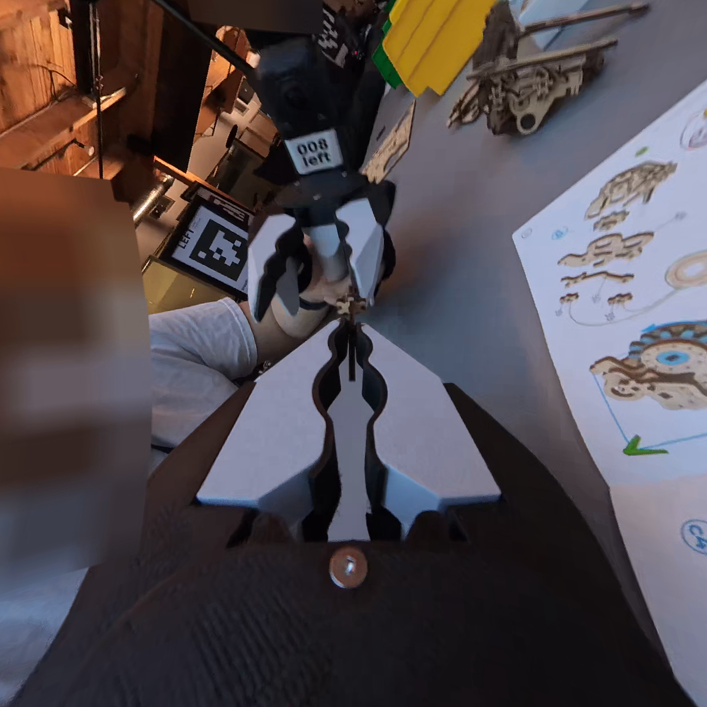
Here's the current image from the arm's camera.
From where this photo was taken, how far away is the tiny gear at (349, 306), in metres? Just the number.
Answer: 0.157
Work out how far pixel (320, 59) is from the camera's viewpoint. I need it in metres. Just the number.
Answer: 0.191
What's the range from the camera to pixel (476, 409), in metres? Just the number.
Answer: 0.086
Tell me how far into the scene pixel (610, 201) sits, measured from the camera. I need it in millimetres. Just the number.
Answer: 149
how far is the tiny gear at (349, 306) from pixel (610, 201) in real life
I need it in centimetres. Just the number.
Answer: 13.5
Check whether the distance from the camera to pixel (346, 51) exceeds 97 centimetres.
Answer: Yes.
